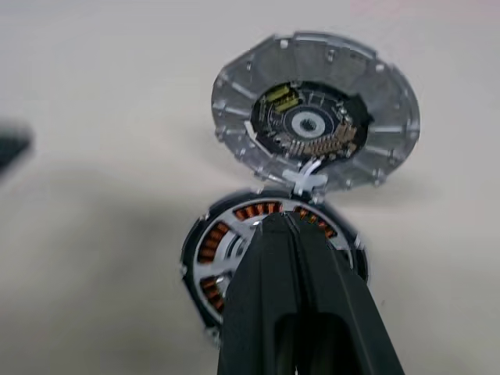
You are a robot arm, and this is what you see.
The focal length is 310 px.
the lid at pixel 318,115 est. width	9.2 cm
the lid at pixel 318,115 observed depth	14.4 cm
